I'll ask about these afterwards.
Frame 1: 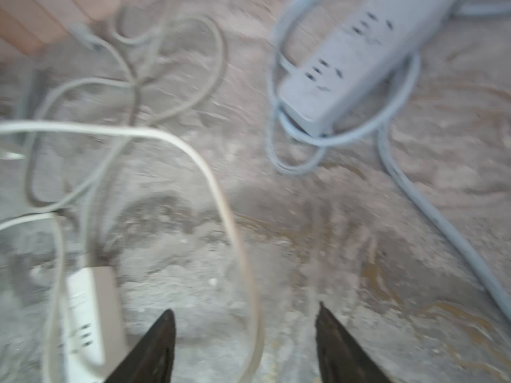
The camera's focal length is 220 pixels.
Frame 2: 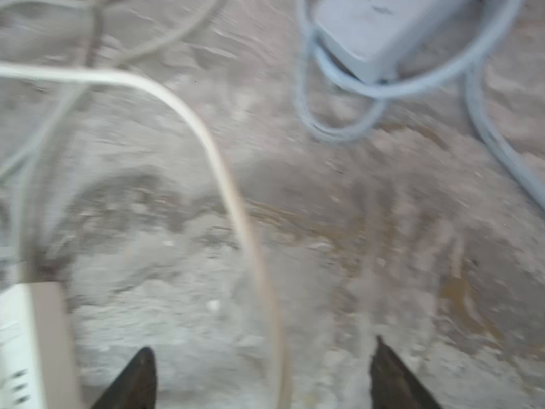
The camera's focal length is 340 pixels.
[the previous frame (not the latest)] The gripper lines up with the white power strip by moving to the left.
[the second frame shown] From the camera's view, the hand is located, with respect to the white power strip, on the right.
